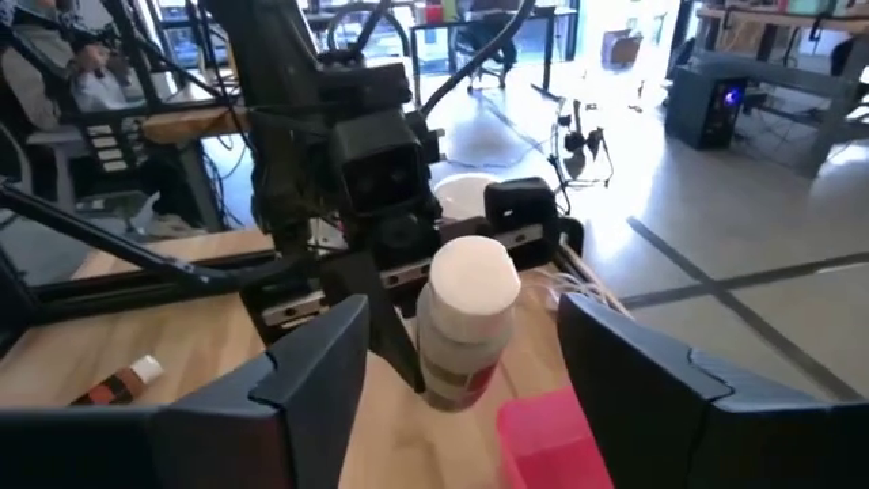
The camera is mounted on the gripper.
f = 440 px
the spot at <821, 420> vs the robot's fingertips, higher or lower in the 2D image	lower
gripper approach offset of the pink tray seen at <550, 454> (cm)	21
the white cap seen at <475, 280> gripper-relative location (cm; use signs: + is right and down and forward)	(+0, +0, +2)
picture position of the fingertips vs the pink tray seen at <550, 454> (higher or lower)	higher
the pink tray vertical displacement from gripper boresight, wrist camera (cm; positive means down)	+26
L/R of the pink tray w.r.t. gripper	right
